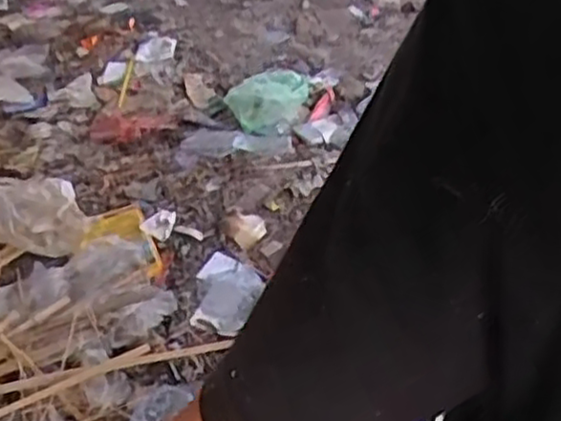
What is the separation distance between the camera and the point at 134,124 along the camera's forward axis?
1374 millimetres

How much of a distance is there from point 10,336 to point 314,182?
0.520m

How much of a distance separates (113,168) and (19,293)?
0.299 meters

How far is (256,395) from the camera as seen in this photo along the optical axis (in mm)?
307

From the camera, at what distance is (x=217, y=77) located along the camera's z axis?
1544mm

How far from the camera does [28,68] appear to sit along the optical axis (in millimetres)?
1556

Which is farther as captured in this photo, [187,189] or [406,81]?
[187,189]

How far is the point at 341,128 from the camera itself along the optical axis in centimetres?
134.3

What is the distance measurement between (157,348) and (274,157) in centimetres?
42.9

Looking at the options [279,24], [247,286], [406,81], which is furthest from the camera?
[279,24]

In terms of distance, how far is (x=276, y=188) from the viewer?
47.78 inches

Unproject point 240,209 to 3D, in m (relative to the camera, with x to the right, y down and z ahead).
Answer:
(-0.064, -0.002, 1.190)

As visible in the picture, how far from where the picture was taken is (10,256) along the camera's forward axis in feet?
3.597

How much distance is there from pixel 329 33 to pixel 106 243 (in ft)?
2.527

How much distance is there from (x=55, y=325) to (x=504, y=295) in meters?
0.847

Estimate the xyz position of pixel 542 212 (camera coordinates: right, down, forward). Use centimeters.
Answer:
(9.0, 0.1, 25.8)

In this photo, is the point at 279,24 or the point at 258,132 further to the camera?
the point at 279,24

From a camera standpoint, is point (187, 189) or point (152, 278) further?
point (187, 189)

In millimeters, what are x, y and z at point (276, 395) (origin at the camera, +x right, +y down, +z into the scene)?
(-2, 75, 302)

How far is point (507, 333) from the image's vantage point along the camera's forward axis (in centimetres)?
30.0

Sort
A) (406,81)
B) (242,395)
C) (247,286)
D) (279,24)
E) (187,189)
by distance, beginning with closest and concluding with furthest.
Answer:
1. (406,81)
2. (242,395)
3. (247,286)
4. (187,189)
5. (279,24)

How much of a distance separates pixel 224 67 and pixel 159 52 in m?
0.152

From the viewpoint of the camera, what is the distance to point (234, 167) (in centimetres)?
126.3
